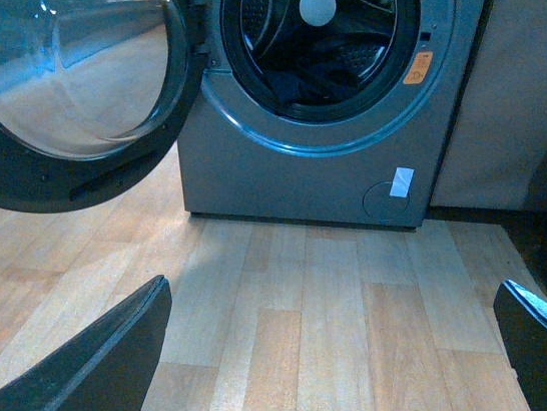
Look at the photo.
**Question:** What's the length of the vector from the point at (498, 49) to the point at (505, 233) (cm)? Number only.
**Answer:** 50.7

**Question:** Checking: how far is the point at (287, 162) from the point at (266, 273) (cm)? Number only.
**Answer:** 26.7

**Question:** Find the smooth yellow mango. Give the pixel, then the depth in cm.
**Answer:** no smooth yellow mango in this image

